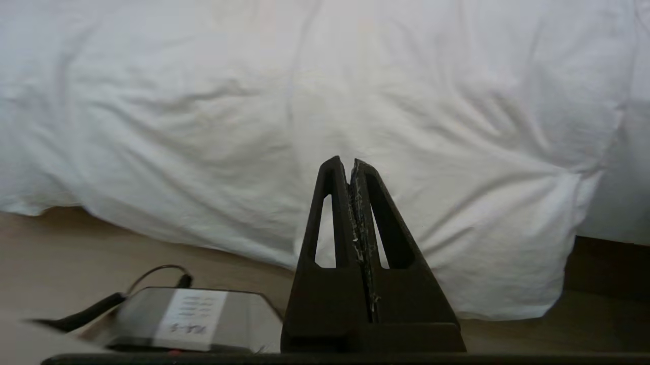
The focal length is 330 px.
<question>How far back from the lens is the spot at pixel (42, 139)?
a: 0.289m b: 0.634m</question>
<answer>b: 0.634m</answer>
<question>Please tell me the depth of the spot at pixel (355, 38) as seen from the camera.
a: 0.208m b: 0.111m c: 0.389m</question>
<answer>c: 0.389m</answer>
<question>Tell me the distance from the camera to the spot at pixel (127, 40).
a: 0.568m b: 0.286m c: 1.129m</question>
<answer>a: 0.568m</answer>
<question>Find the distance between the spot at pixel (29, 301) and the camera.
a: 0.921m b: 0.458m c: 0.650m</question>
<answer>a: 0.921m</answer>
